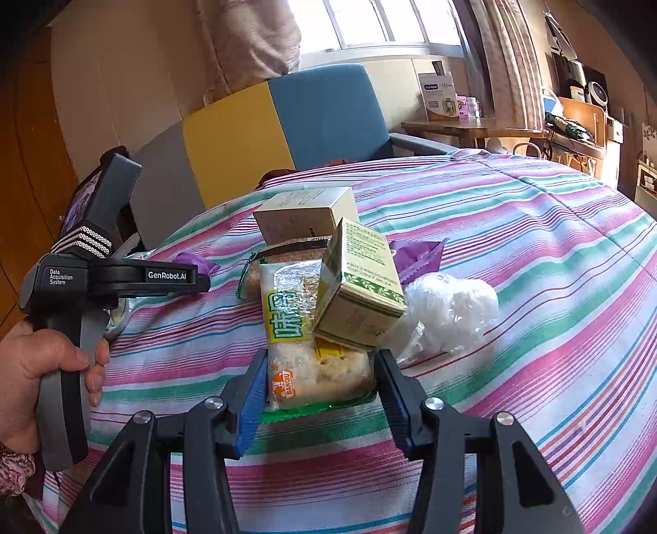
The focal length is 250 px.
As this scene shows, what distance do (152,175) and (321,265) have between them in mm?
1061

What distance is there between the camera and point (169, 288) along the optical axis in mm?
149

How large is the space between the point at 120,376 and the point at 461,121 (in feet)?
4.002

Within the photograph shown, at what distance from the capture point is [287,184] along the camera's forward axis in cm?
37.3

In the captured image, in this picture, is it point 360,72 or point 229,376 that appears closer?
point 229,376

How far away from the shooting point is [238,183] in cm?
83.7

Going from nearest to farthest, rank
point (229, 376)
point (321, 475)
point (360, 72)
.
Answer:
point (321, 475) < point (229, 376) < point (360, 72)

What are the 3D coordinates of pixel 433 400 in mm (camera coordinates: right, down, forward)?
(38, 39, 74)

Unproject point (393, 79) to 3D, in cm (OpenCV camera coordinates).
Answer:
(34.3, -101.4, 88.6)

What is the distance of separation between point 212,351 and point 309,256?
106 mm

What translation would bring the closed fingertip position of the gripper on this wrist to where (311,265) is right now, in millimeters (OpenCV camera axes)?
(-8, -49, 24)

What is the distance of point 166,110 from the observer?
0.826 m

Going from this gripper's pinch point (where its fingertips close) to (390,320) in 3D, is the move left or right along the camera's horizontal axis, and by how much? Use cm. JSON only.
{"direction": "right", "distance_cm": 2.6}

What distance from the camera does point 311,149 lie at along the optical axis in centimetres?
80.0

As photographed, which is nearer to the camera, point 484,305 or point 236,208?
point 484,305

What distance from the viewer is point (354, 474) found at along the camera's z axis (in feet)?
0.291

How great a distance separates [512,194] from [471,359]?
0.880ft

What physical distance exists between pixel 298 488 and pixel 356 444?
3.5 centimetres

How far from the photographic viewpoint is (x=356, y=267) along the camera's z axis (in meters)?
0.104

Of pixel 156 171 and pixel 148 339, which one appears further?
pixel 156 171

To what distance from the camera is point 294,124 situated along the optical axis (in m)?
0.761

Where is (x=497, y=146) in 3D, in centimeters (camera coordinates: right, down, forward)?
(64.9, -52.1, 66.5)

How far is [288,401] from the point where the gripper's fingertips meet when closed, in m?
0.036

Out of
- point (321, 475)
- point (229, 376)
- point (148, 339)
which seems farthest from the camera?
point (148, 339)

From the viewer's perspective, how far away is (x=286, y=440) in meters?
0.110

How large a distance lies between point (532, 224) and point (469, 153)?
0.388m

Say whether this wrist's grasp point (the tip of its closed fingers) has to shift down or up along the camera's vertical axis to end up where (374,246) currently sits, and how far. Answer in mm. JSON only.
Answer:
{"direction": "up", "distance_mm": 56}
